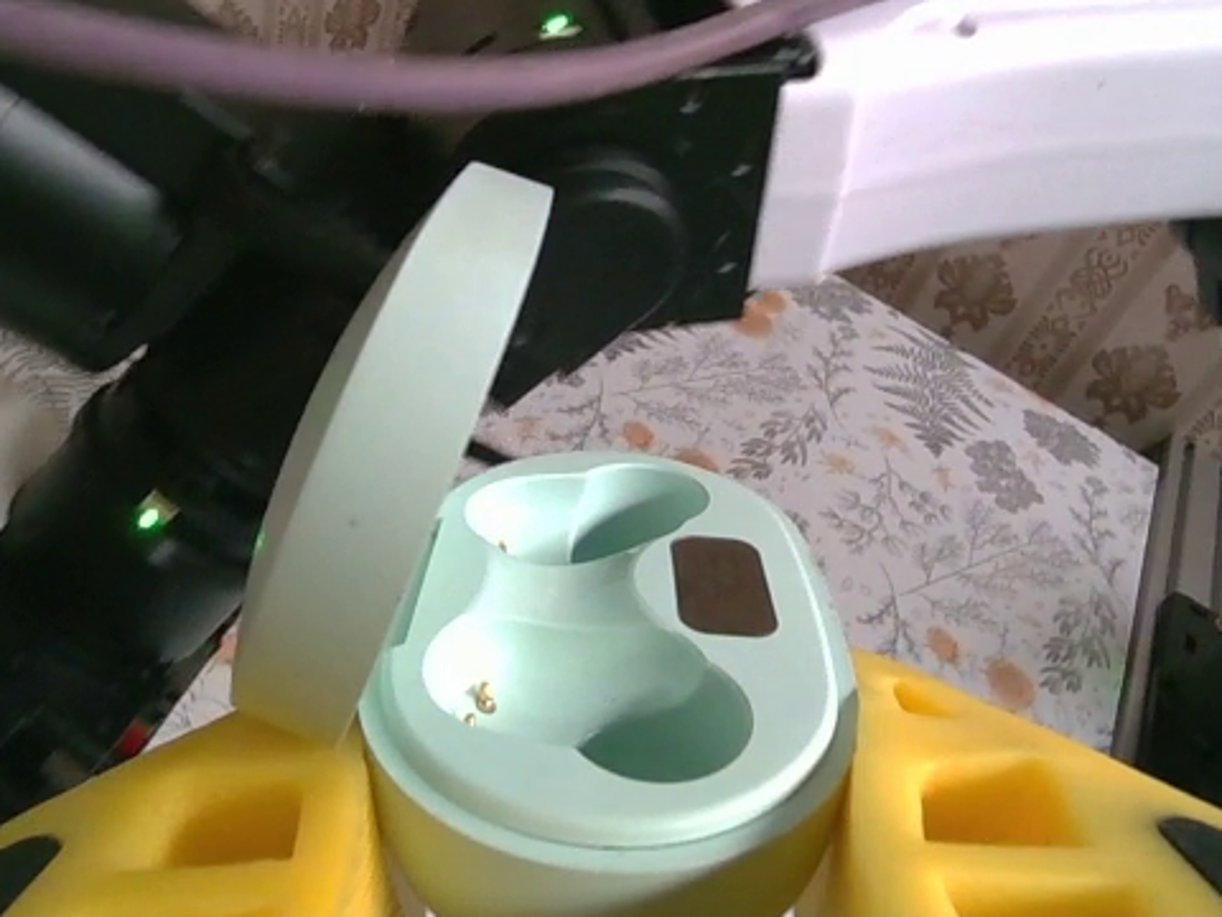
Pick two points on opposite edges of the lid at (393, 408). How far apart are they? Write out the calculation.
Physical span ≈ 4.5 cm
Edge pixels: (270, 723), (488, 168)
Span in the image = √((488 − 270)² + (723 − 168)²) = 596 px
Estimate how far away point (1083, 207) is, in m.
0.22
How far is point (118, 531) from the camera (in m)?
0.21
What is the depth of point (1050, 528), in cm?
63.8
